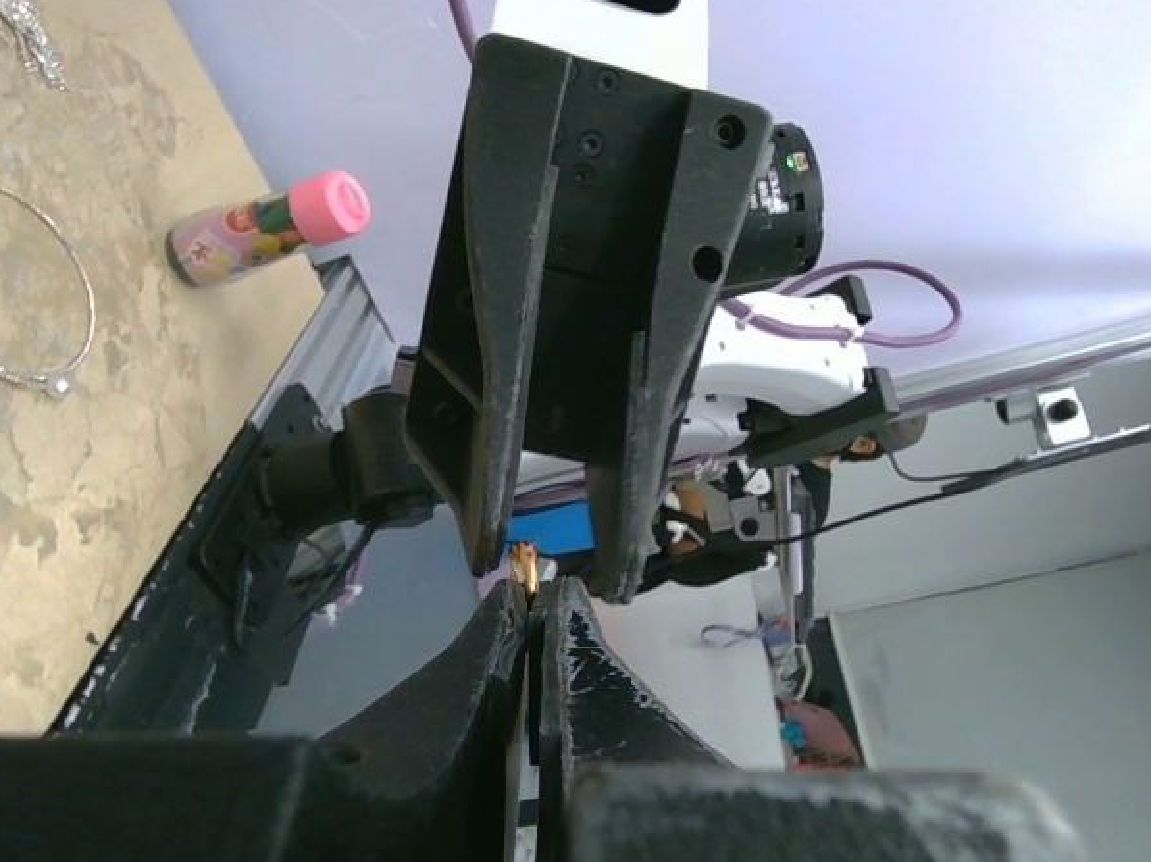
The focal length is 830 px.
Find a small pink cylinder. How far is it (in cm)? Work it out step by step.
Location: (226, 241)
Opposite edges: (170, 261), (364, 196)
Apparent span = sqrt((364 - 170)^2 + (261 - 196)^2) = 205 px
Actual span ≈ 13.5 cm
Depth = focal length * actual span / apparent span = 830 * 13.5 / 205 = 54.7 cm
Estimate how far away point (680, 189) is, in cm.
19.2
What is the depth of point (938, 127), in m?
0.693
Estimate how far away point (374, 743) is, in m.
0.074
